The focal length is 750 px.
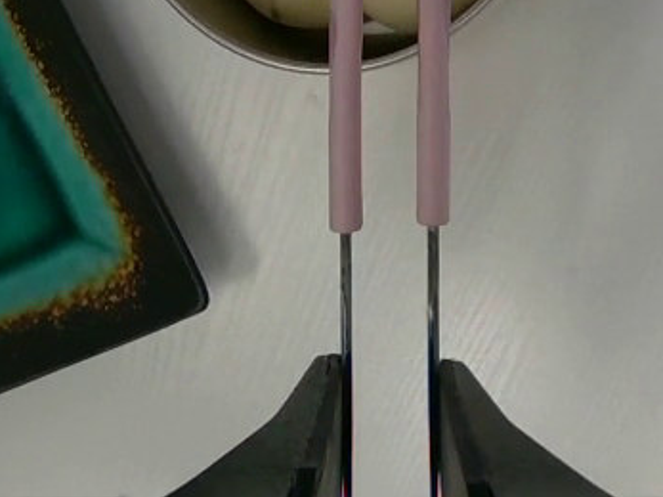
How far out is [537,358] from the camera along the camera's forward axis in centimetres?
26.4

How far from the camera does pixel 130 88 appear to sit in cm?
27.7

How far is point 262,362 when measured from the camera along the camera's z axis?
292 millimetres

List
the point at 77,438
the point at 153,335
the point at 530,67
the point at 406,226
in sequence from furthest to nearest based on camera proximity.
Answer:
the point at 77,438, the point at 153,335, the point at 406,226, the point at 530,67

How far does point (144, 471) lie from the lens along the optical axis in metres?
0.319

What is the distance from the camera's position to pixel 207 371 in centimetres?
29.9

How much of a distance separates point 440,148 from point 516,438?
0.195ft

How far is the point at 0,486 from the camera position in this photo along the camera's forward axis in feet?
1.117

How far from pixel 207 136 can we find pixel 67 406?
0.132 metres

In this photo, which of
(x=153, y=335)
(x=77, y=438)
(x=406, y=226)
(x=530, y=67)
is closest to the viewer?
(x=530, y=67)

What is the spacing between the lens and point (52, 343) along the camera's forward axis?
0.287 m

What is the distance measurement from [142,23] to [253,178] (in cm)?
6.5

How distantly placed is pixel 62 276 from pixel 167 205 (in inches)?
1.85

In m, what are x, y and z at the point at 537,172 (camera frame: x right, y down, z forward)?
(0.070, -0.025, 0.249)

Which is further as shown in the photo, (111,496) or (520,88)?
(111,496)

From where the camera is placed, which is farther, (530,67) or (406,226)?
(406,226)

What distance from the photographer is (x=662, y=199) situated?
240 mm

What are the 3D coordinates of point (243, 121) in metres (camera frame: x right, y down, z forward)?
(-0.030, -0.045, 0.270)

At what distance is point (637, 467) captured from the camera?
26.5 centimetres

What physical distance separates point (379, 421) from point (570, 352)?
0.254 ft

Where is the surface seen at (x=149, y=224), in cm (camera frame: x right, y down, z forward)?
(-6.2, -0.8, 26.5)

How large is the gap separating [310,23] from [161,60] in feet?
0.240

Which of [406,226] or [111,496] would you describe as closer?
[406,226]
